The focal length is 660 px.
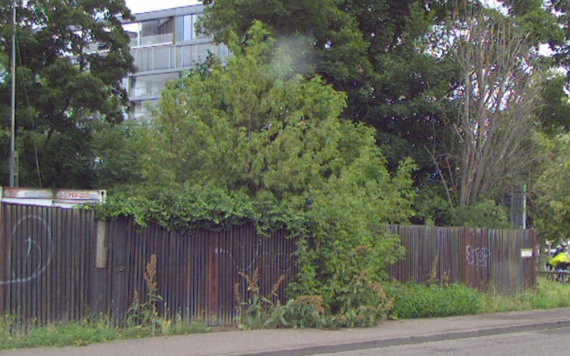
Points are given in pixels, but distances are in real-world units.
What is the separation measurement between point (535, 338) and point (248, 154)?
710 centimetres

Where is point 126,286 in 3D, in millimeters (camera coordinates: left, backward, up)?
(2683, -10964, -1749)

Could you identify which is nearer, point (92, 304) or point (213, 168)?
point (92, 304)

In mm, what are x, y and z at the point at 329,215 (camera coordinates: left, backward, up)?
(-922, -14169, -759)

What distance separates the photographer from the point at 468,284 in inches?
659

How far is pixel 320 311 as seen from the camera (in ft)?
41.7

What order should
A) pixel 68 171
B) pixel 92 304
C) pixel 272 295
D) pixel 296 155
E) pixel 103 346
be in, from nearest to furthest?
1. pixel 103 346
2. pixel 92 304
3. pixel 272 295
4. pixel 296 155
5. pixel 68 171

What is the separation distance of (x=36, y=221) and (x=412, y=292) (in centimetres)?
853

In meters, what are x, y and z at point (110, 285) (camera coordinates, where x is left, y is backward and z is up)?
(2.91, -10.74, -1.71)

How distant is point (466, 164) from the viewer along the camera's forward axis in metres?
19.5

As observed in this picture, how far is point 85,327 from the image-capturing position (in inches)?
389

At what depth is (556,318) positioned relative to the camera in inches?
594

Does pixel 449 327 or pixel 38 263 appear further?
pixel 449 327

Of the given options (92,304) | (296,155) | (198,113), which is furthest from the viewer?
(198,113)

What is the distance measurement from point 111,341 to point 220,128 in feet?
22.4

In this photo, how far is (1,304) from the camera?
9.47m

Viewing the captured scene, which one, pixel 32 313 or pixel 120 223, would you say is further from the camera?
pixel 120 223

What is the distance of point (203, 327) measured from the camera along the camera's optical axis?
36.3 ft

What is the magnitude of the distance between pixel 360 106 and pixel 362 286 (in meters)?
9.50

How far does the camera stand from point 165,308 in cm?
1152

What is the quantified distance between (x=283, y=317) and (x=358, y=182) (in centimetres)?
472

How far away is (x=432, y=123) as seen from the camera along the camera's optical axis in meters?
23.8

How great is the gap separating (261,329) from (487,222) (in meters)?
9.54
